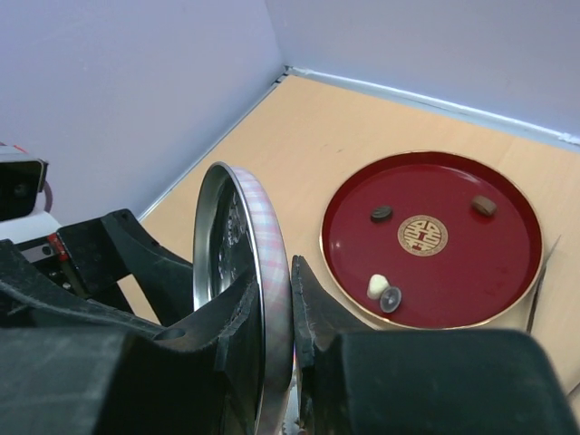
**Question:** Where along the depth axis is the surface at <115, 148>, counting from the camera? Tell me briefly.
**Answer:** Around 65.8 centimeters.

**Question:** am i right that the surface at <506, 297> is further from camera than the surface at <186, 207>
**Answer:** no

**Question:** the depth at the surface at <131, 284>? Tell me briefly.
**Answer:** Close to 62.3 centimeters.

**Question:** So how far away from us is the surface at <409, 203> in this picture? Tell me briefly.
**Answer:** Roughly 56.6 centimeters from the viewpoint.

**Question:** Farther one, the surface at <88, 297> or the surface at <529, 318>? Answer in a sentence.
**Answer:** The surface at <529, 318> is farther.

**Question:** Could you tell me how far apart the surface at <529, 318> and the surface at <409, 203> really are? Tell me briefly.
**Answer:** 22.4 centimeters or so.

